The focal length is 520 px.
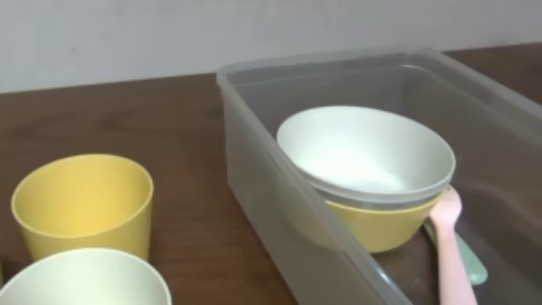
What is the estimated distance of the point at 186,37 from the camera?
1.928 ft

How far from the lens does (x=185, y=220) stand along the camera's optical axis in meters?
0.385

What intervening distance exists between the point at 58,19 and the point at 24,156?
16.5cm

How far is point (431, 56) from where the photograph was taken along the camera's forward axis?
434 millimetres

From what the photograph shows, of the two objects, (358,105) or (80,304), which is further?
(358,105)

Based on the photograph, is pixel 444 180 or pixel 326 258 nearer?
pixel 326 258

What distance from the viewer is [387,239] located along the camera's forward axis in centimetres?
34.9

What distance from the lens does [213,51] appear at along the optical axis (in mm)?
607

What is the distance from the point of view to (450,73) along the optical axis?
1.363 ft

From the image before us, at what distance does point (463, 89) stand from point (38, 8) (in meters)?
0.404

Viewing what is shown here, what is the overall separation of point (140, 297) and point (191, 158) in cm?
24.2

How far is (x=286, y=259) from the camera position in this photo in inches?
12.54

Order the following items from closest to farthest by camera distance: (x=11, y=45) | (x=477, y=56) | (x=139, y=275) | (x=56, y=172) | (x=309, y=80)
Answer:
(x=139, y=275)
(x=56, y=172)
(x=309, y=80)
(x=11, y=45)
(x=477, y=56)

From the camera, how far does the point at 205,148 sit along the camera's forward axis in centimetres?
47.7

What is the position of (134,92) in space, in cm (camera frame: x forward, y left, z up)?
(56.5, 15.2, 6.6)

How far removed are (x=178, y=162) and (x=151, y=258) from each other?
12.4 cm

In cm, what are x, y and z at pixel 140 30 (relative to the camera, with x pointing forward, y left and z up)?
(56.4, 14.4, 13.3)

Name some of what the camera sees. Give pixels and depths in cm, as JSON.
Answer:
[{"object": "yellow bowl", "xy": [379, 223], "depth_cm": 33.5}, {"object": "pale green utensil", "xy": [474, 262], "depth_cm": 36.1}]
